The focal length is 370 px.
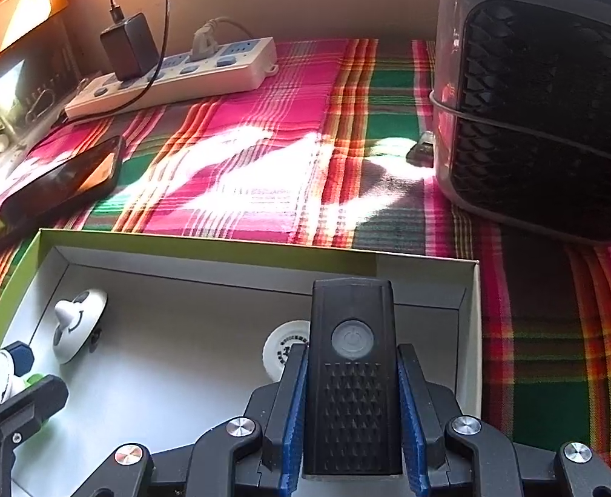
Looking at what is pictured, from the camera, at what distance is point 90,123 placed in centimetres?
36.2

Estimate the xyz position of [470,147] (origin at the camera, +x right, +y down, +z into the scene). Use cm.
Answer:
(7.0, -4.4, 14.6)

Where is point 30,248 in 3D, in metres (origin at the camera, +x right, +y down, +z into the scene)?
(-0.169, -0.002, 0.182)

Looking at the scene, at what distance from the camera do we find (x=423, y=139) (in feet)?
0.718

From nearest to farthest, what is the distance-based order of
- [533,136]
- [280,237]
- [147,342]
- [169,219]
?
[533,136] → [147,342] → [280,237] → [169,219]

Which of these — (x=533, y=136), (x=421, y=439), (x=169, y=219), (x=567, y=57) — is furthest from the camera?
(x=169, y=219)

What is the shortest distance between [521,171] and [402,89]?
6.70 inches

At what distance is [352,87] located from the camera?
28.8 centimetres

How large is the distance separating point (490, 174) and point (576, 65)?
0.064m

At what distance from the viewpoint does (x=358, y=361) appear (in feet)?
0.338

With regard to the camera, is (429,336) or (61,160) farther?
(61,160)

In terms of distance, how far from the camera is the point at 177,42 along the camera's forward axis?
1.458 ft

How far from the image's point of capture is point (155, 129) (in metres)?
0.305

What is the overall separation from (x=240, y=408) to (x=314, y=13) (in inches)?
16.54

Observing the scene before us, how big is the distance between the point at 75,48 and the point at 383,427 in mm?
662

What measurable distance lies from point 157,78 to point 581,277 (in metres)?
0.382

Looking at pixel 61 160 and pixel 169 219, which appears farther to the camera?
pixel 61 160

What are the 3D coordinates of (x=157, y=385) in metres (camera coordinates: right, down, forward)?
(-0.069, 0.061, 0.153)

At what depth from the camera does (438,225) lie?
0.598 ft

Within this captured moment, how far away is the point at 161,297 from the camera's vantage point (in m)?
0.182

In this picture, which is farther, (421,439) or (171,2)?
(171,2)

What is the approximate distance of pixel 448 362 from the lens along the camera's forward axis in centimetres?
13.5

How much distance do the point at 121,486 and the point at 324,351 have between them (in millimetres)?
68
